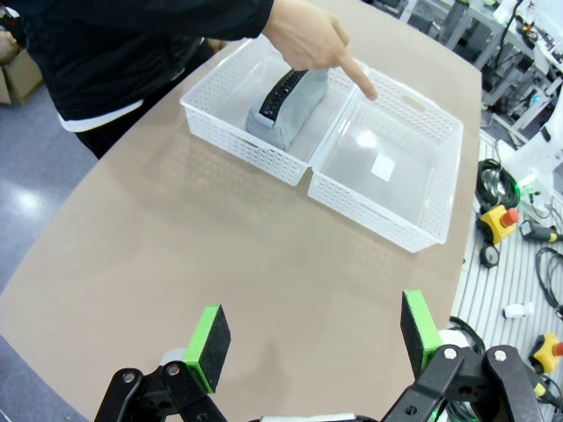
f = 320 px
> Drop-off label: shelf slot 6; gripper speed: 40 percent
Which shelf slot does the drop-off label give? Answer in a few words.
Shelf slot 6
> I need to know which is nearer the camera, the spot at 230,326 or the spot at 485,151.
The spot at 230,326.
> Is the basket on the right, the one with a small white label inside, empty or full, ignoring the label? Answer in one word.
Empty
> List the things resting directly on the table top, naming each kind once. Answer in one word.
Baskets
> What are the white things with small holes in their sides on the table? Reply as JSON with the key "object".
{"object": "plastic baskets"}
